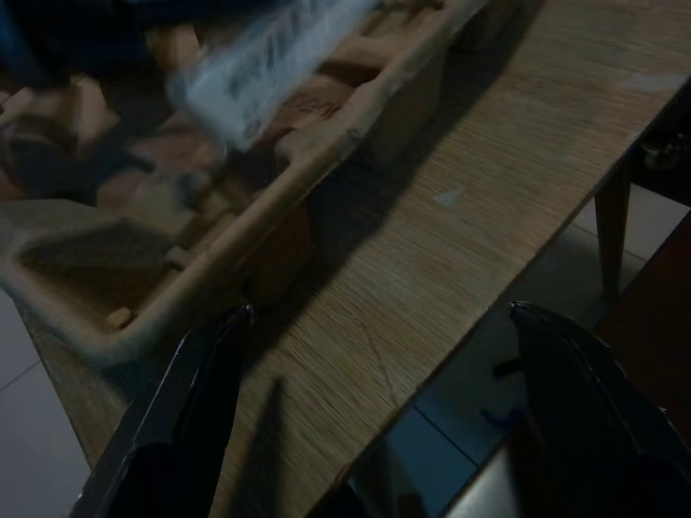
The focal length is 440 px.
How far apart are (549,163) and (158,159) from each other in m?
0.159

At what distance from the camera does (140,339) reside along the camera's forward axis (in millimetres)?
98

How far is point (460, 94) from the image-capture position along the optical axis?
19.1 centimetres

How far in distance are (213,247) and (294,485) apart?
6.4 centimetres

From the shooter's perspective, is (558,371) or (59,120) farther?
(59,120)

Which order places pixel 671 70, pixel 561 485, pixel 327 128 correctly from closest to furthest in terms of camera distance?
pixel 561 485 < pixel 327 128 < pixel 671 70

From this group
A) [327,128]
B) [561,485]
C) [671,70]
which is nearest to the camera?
[561,485]

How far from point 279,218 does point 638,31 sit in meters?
0.195

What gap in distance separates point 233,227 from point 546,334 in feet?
0.254

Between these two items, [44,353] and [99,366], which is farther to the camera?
[44,353]

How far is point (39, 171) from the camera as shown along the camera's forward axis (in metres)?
0.193

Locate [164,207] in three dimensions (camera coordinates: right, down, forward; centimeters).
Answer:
(-6.8, -1.7, 16.3)

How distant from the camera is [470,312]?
129mm

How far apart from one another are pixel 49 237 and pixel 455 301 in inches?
4.65

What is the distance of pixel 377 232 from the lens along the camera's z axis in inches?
6.02

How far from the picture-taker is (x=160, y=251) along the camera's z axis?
5.75 inches

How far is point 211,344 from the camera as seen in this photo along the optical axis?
8.2 cm

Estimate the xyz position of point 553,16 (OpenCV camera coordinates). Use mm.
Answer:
(106, -122, 222)

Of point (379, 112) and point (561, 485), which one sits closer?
point (561, 485)

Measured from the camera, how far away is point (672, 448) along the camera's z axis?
0.211 feet

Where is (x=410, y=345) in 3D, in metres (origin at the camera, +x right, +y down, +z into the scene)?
(0.019, 0.027, 0.127)

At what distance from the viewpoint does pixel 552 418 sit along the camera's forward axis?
0.087m

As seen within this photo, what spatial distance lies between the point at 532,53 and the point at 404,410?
6.94 inches
